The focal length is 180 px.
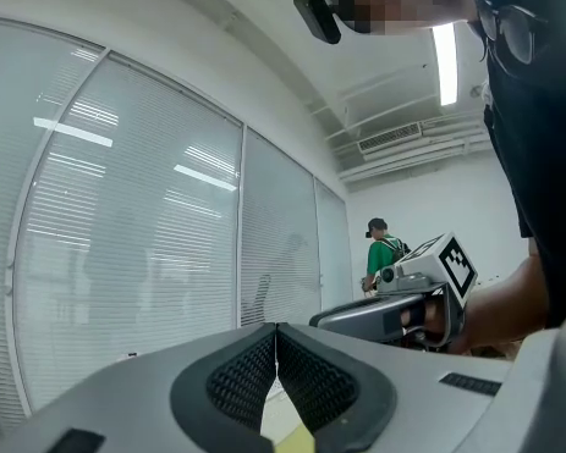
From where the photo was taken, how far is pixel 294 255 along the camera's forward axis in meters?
1.49

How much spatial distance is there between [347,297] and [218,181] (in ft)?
6.85

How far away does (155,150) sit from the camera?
2.595 feet

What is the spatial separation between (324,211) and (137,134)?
1.82 metres

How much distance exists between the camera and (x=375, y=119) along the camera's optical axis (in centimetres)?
214.3

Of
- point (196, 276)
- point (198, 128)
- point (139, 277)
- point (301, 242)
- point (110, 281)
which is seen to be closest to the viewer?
point (110, 281)

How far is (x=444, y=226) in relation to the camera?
2.00 metres

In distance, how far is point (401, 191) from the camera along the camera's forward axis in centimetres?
241.0

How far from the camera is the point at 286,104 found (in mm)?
1827

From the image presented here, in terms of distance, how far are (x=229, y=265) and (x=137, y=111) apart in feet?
3.27

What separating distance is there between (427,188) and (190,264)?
9.627ft

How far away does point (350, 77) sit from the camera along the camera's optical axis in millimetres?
1678

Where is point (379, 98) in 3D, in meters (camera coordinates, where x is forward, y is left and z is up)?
(1.865, -1.179, 1.566)

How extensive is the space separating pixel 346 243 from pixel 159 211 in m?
2.23

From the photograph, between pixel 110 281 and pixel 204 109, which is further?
pixel 204 109

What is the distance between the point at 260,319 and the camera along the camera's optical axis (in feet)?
3.68

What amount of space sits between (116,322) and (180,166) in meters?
0.82

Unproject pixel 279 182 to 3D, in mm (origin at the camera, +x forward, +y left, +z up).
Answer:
(1511, 29, 367)

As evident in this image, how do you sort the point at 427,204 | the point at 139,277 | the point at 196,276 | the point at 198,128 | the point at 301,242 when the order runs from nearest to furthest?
1. the point at 139,277
2. the point at 196,276
3. the point at 198,128
4. the point at 301,242
5. the point at 427,204

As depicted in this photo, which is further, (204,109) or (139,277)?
(204,109)

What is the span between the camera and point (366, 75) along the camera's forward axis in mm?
1616

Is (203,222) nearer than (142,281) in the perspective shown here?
No

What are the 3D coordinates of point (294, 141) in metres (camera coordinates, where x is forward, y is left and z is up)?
(1.797, -0.116, 0.877)
